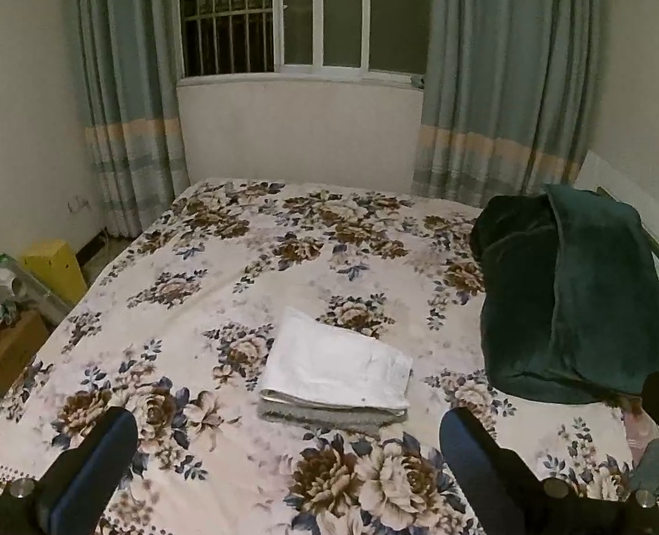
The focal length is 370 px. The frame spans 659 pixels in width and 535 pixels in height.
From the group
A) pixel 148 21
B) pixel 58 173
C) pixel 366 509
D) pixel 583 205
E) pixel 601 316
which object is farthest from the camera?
pixel 58 173

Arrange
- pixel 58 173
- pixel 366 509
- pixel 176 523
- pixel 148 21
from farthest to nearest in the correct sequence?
pixel 58 173, pixel 148 21, pixel 366 509, pixel 176 523

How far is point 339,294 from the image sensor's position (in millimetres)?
1079

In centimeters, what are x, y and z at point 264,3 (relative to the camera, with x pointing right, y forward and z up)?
(-31.2, 165.6, 149.0)

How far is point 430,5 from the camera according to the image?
4.758ft

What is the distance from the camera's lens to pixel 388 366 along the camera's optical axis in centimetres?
75.9

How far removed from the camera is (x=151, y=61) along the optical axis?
1.620 meters

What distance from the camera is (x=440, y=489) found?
61.3 cm

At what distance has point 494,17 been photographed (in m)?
1.300

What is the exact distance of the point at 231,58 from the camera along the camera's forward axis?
6.120ft

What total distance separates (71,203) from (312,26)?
5.751 ft

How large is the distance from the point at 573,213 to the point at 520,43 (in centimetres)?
99.6

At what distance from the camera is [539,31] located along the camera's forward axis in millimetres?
1257

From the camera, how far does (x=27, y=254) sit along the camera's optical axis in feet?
4.646

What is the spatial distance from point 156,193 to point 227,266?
1184mm

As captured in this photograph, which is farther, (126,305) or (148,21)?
(148,21)

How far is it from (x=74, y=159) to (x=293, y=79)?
141.2 cm

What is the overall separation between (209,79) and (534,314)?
6.254 feet

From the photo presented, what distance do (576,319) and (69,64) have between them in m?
2.649

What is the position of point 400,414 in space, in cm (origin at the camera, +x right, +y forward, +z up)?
(15.2, 70.4, -29.8)

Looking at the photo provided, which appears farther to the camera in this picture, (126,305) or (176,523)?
(126,305)

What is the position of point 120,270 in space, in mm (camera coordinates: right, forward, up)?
(-720, 1130, -1)
